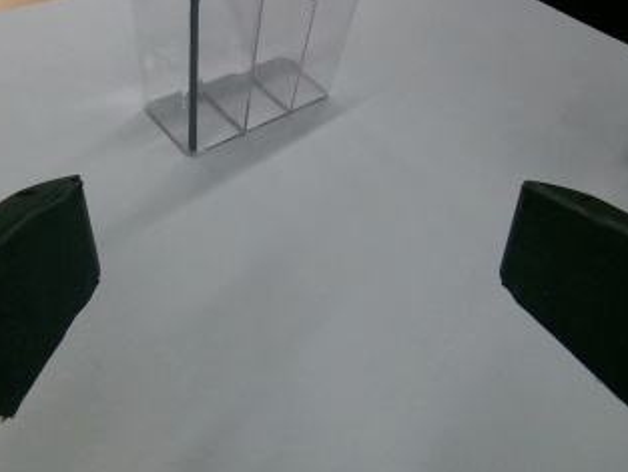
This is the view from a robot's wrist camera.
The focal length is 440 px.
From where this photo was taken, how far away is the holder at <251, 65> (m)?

0.243

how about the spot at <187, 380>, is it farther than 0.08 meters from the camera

Yes.

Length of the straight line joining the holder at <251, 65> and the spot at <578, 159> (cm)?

26.5

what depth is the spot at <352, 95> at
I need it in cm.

34.0

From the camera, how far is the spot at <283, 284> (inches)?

8.9

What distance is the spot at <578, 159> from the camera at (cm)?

35.3

